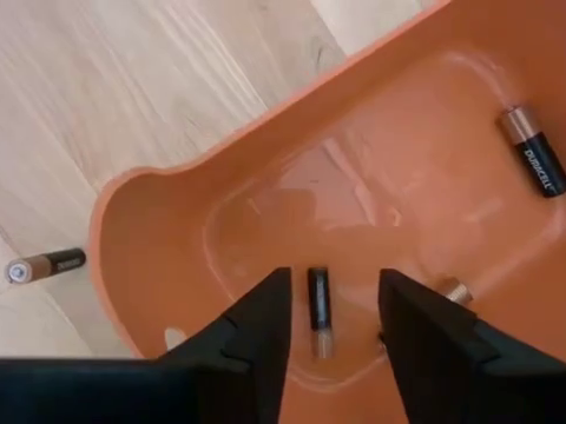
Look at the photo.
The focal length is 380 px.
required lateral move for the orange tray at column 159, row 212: Left
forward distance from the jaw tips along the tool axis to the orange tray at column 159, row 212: 1.6 inches
